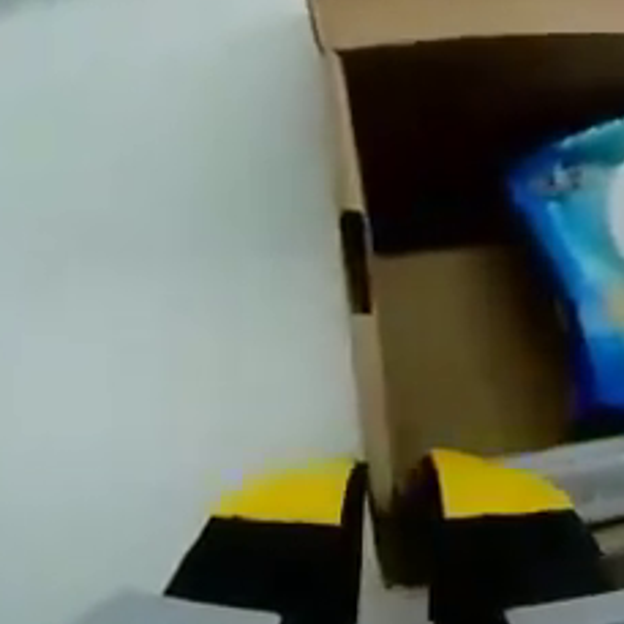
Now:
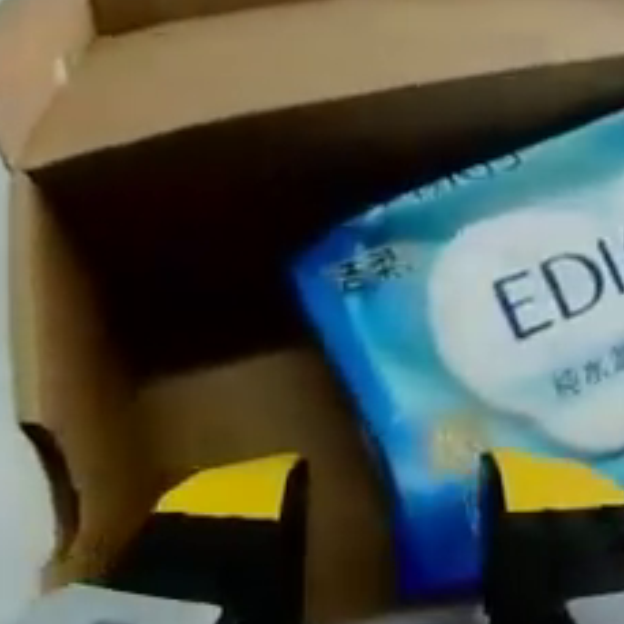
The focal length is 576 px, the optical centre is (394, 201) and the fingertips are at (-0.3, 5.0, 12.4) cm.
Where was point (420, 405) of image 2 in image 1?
[599, 274]
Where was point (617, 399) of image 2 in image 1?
out of view
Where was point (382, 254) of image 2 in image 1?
[572, 172]
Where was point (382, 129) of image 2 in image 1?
[574, 77]
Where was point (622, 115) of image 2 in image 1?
out of view
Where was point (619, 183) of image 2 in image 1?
out of view
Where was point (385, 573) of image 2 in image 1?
[562, 408]
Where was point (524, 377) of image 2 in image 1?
out of view
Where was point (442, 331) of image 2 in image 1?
[615, 223]
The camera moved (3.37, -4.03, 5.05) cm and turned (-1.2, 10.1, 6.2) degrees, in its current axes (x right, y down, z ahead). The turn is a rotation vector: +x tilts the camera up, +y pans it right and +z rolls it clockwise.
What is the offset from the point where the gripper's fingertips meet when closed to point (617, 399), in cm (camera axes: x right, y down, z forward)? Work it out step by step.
Match in image 1: out of view, so can't triangulate
Estimated depth ≈ 13.6 cm
Right of the camera ≈ 5.8 cm
Down from the camera ≈ 5.1 cm
Offset = (right, down, depth) - fingertips = (5.8, 5.1, 13.6) - (-0.3, 5.0, 12.4) = (6.1, 0.1, 1.2) cm
Would closing now pinch that exact spot? no
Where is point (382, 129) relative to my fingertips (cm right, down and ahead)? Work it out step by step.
Match in image 1: (574, 77)
Lens distortion: too large to triangulate
Estimated depth ≈ 15.0 cm
Right of the camera = (x - centre x) · depth / focal length = (382 - 394) · 15.0 / 576 = -0.3 cm
Down from the camera = (y - centre y) · depth / focal length = (129 - 201) · 15.0 / 576 = -1.9 cm
Offset = (right, down, depth) - fingertips = (-0.3, -1.9, 15.0) - (-0.3, 5.0, 12.4) = (0.0, -6.9, 2.6) cm
Would closing now pinch that exact spot? no
